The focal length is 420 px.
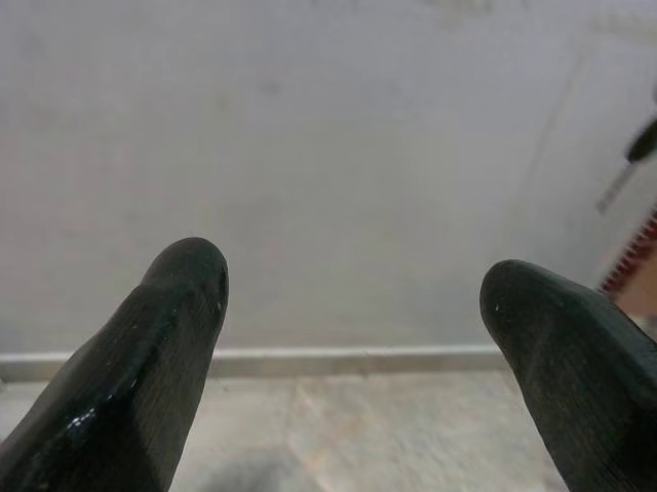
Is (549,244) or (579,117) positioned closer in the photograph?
(579,117)

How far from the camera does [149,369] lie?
61mm

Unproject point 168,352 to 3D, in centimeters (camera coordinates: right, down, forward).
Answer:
(-2.7, 1.7, 6.7)

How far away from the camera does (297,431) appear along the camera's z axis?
935mm

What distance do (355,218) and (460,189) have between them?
0.212 meters

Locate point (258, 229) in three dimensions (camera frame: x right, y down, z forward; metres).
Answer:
(-0.146, -0.034, 0.801)

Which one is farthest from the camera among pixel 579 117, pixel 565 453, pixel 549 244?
pixel 549 244

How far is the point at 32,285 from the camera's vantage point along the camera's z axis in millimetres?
809

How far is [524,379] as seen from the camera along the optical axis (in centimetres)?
8.6

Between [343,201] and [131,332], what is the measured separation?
2.410 feet

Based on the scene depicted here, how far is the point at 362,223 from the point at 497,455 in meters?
0.628

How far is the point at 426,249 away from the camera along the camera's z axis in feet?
2.865

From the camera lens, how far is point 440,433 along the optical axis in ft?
3.195

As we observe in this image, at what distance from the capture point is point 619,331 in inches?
2.61

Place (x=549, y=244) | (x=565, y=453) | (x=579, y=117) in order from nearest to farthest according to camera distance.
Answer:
(x=565, y=453)
(x=579, y=117)
(x=549, y=244)

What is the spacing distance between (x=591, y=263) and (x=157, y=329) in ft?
3.597

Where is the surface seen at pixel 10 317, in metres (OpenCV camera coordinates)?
(-0.661, 0.144, 0.839)

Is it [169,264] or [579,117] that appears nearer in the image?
[169,264]

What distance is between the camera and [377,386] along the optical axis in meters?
1.050

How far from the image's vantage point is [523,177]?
0.814m

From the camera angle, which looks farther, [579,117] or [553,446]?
[579,117]

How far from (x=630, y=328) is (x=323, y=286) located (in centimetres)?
83.0

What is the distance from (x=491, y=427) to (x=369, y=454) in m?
0.317
